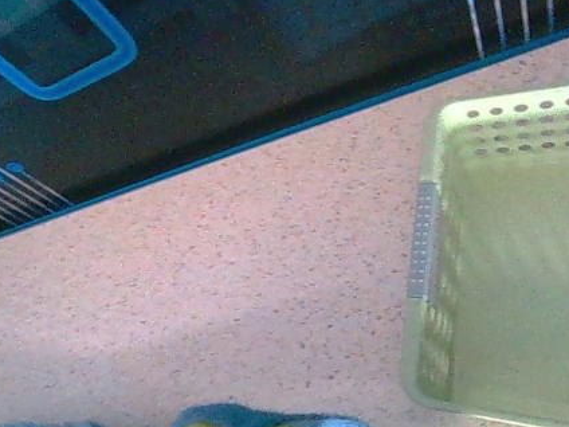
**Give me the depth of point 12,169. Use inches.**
About 23.5 in.

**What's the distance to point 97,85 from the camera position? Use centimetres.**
About 49.3 cm.

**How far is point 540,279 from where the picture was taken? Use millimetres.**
About 382 mm.

